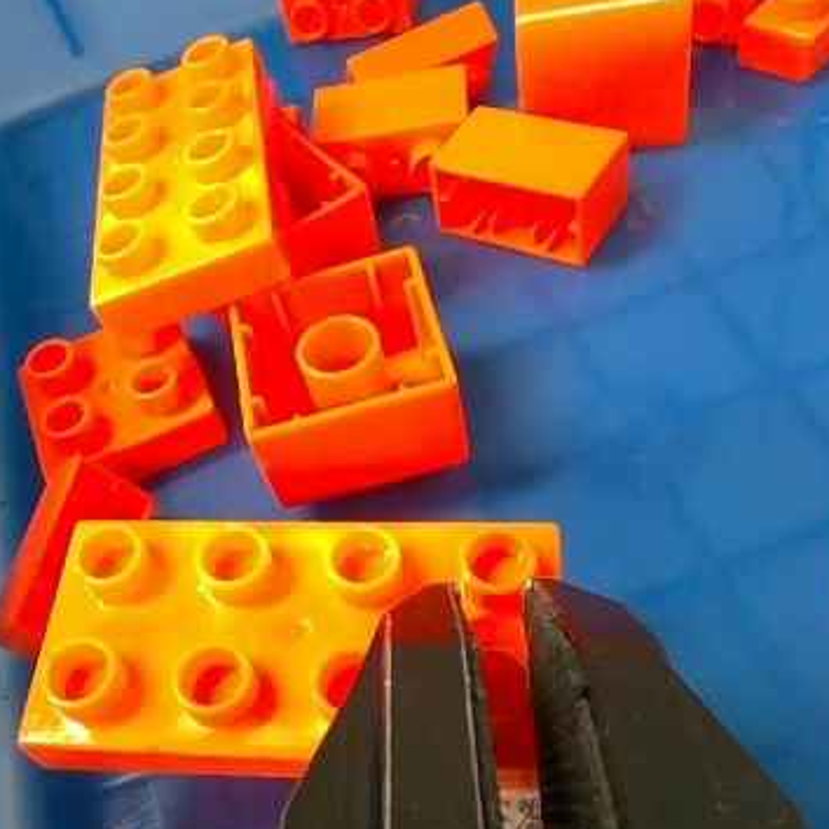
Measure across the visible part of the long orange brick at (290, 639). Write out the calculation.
True span ≈ 3.1 cm
Edge pixels: (289, 776), (291, 523)
Span in the image = √((291 - 289)² + (776 - 523)²) = 253 px
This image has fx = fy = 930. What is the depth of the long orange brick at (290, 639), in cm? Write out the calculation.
Distance from the camera = focal length × true span / span in the image = 930 × 3.1 / 253 = 11.4 cm
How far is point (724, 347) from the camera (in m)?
0.151
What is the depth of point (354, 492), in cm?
15.0
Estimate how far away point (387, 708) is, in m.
0.075
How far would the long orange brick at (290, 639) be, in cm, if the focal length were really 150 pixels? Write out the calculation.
Distance from the camera = focal length × true span / span in the image = 150 × 3.1 / 253 = 1.8 cm
